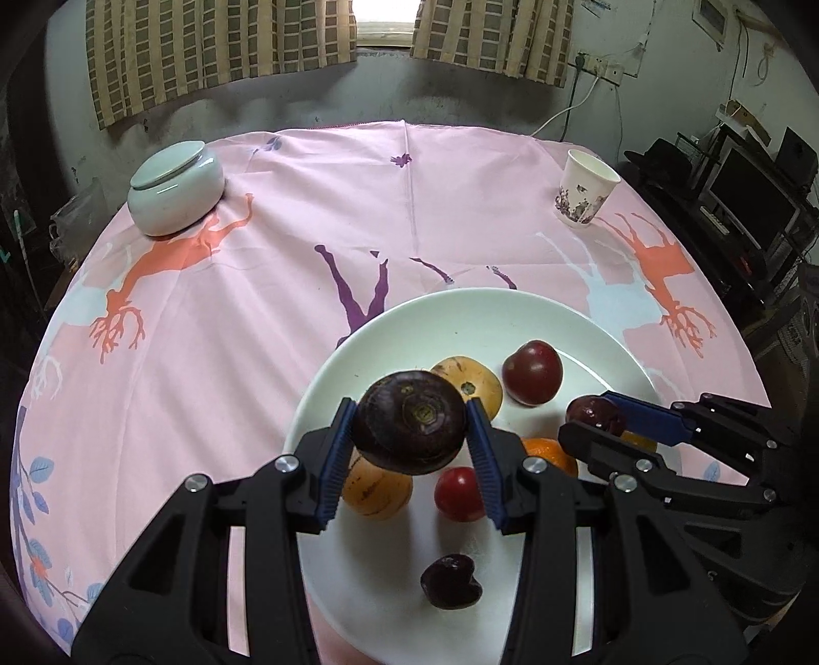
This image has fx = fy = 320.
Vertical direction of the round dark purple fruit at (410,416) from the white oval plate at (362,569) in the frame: up
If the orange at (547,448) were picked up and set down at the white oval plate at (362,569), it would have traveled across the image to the left.
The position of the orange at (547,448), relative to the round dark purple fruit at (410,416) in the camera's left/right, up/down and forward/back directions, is 7.2 centimetres to the right, 3.3 centimetres down and 3.7 centimetres forward.
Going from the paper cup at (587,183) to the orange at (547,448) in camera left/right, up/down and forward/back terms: 12.9 centimetres to the left, 22.5 centimetres down and 14.5 centimetres back.
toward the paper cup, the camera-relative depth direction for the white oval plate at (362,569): farther
